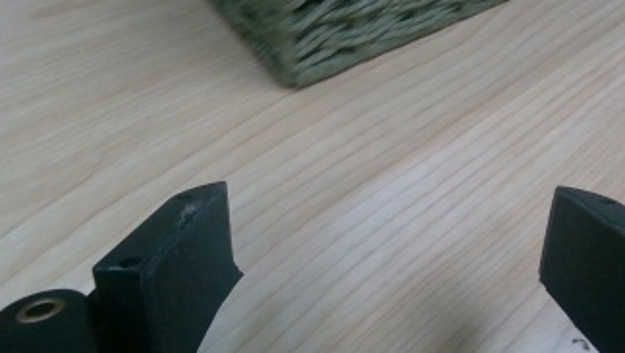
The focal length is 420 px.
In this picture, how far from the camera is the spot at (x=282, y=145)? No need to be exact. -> I'd say 15 centimeters.
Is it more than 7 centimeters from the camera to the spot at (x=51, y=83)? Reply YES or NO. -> YES
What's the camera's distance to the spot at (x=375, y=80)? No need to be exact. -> 17 centimeters or so.
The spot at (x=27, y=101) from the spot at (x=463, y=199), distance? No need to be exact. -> I'd say 16 centimeters.
